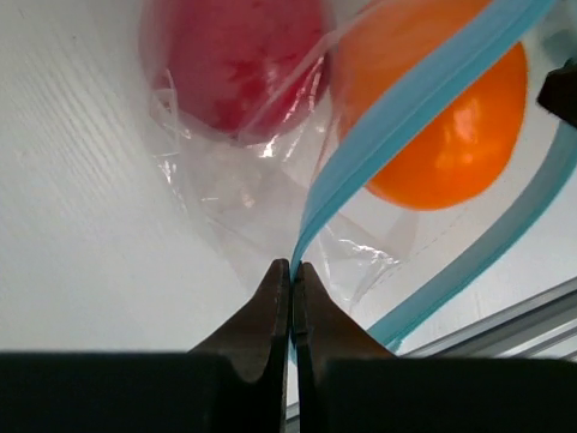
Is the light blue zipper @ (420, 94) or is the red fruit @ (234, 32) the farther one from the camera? red fruit
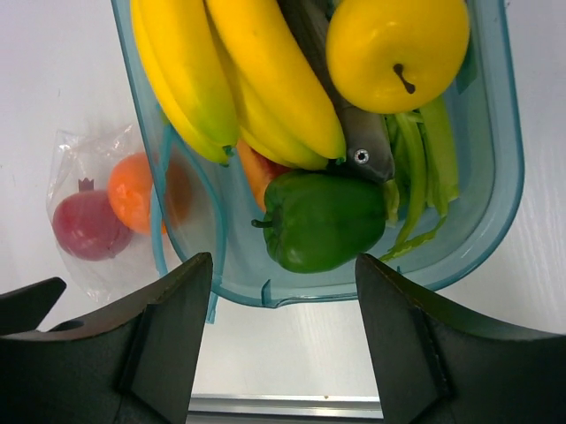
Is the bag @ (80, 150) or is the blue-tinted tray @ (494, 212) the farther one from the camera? bag
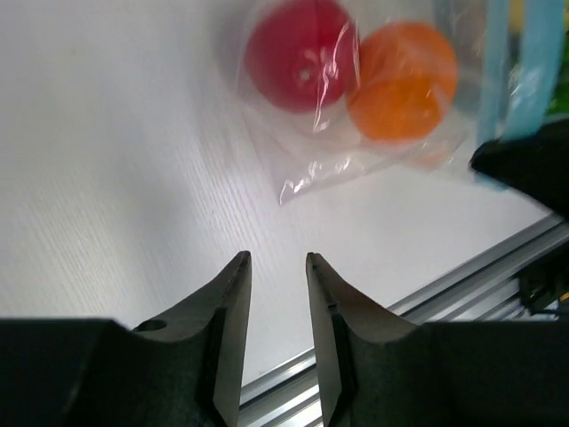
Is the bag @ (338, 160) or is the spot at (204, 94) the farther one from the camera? bag @ (338, 160)
